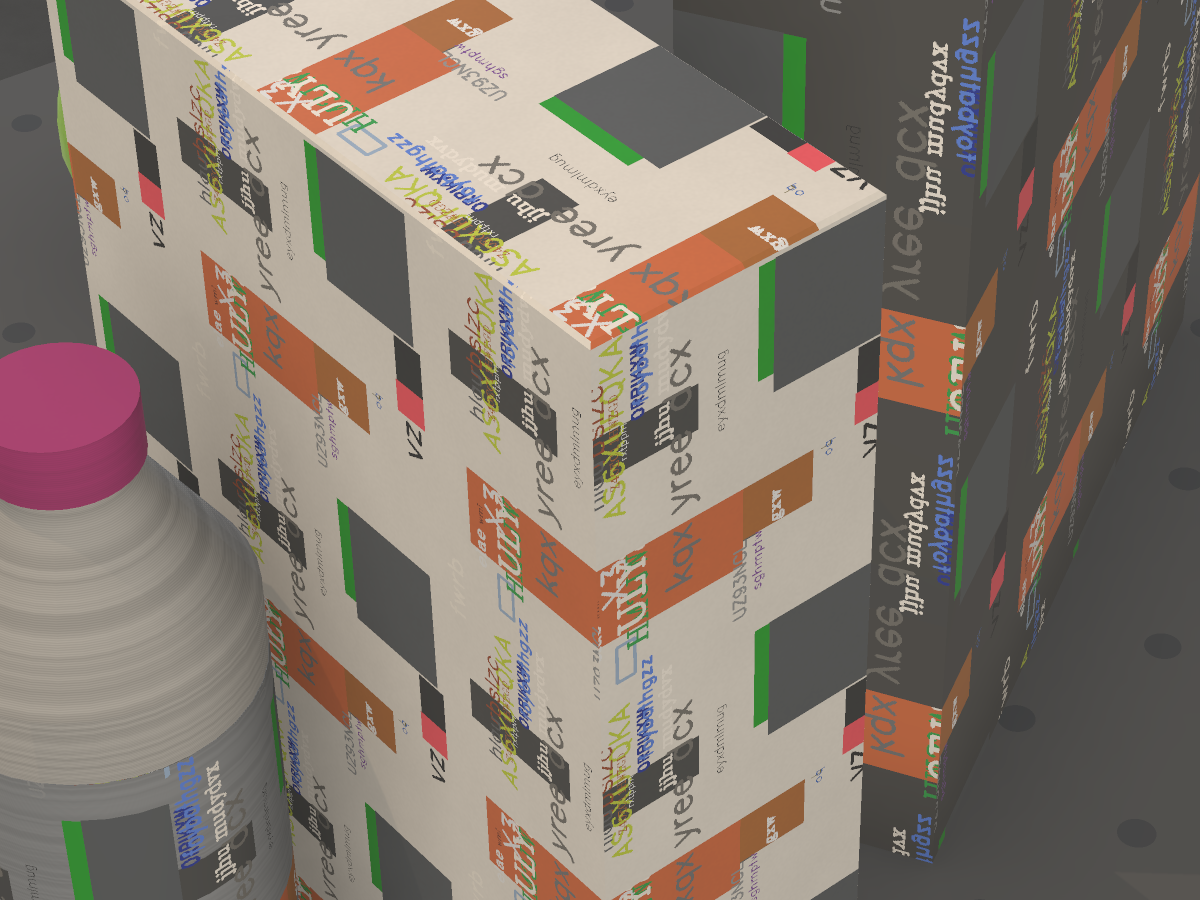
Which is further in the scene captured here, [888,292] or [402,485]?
[888,292]

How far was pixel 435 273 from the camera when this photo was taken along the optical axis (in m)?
0.545

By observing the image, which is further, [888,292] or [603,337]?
[888,292]

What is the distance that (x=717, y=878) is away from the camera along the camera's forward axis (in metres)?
0.615

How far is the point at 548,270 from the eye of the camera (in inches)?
20.86

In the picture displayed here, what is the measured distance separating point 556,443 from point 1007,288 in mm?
146

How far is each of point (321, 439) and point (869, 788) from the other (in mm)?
165

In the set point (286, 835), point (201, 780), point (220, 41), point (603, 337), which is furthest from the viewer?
point (286, 835)

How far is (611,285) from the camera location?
52.7 cm

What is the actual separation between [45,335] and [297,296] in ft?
0.939

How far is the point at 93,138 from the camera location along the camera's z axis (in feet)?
2.059

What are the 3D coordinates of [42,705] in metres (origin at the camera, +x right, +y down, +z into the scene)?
(-0.097, 0.045, 0.603)

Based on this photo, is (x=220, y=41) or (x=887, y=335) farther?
(x=887, y=335)

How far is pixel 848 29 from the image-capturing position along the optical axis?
596mm

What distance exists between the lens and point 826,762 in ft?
2.030

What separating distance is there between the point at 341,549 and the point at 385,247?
0.271 feet

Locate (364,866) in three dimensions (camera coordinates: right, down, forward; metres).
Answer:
(-0.046, 0.081, 0.675)

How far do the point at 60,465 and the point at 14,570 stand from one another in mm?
25

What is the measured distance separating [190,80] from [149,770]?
0.406ft

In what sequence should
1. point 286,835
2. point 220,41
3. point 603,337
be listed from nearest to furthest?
point 603,337 → point 220,41 → point 286,835

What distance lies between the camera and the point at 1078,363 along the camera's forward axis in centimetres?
73.8

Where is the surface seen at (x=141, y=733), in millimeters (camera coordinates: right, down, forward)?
(-81, 50, 608)

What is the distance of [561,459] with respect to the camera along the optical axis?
0.538 meters
